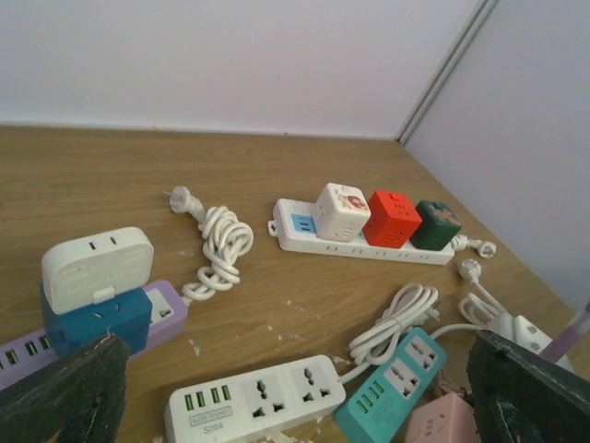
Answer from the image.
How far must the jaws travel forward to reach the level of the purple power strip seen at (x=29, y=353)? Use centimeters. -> Approx. 13.2cm.
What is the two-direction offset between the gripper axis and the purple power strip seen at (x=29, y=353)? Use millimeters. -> The gripper should go 201mm to the left and 132mm down.
